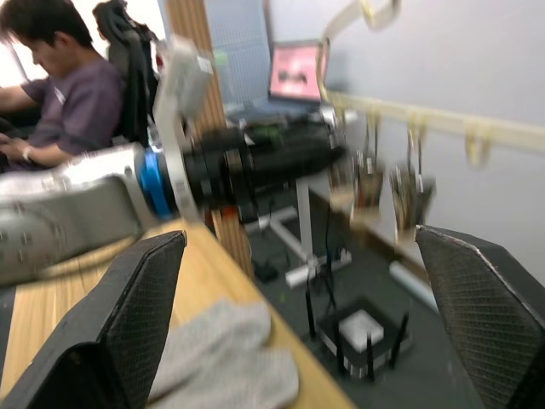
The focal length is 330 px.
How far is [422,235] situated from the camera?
10.3 centimetres

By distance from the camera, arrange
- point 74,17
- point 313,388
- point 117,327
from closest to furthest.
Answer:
point 117,327 → point 313,388 → point 74,17

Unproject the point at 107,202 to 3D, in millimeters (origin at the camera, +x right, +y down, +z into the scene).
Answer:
(-108, 0, 216)

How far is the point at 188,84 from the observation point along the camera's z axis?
19.7 cm

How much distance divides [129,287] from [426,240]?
0.083 metres

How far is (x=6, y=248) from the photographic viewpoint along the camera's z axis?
18.9 cm

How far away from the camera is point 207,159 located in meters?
0.212

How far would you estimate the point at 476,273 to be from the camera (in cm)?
7.6

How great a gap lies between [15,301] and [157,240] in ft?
1.703

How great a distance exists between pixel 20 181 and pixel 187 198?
0.103 m

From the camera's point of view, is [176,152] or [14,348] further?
[14,348]

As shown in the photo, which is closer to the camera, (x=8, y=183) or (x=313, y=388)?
(x=8, y=183)

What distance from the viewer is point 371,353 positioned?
0.871 meters

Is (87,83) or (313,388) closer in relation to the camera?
(313,388)

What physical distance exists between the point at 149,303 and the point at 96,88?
1.150 m

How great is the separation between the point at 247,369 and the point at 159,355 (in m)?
0.283

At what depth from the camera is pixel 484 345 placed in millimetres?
73

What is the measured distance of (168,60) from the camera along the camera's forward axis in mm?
194

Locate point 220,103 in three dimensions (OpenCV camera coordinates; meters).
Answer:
(-0.074, -0.139, 0.468)

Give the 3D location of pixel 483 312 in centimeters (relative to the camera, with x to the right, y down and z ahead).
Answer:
(4.7, 2.5, 7.3)

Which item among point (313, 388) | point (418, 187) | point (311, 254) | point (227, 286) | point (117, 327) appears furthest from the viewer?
point (311, 254)

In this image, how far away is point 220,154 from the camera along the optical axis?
0.213 meters

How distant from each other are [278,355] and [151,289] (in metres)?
0.299
